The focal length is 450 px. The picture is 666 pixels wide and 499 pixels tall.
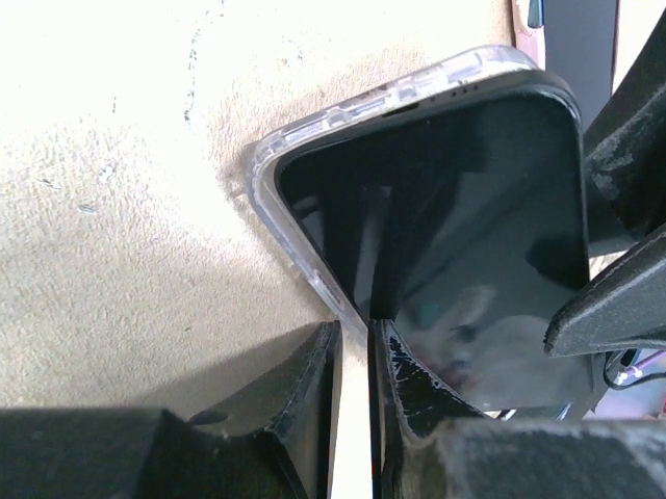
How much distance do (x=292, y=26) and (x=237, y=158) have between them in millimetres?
36

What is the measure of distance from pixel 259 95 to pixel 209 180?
0.081 feet

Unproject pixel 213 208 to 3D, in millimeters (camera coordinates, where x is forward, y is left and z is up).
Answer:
(115, 29, 10)

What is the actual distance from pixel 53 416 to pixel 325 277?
10.1 centimetres

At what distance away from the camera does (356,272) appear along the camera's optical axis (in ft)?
0.415

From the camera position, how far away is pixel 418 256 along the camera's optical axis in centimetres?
12.1

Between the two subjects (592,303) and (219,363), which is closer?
(592,303)

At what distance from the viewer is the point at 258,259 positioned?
5.04 inches

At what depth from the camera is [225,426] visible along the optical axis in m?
0.067

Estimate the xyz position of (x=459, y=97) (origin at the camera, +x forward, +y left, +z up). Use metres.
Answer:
(0.091, -0.026, 0.032)

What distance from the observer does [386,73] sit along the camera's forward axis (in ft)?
0.449

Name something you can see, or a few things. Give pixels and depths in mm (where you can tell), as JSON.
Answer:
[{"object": "clear phone case", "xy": [277, 152]}, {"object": "black-screened phone", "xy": [441, 229], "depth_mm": 114}]

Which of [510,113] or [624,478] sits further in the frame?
[510,113]

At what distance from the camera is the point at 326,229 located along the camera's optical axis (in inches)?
4.55

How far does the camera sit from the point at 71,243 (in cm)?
9.8

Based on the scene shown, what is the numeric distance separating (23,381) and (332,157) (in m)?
0.081

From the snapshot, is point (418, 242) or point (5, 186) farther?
point (418, 242)

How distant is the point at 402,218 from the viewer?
0.368 feet
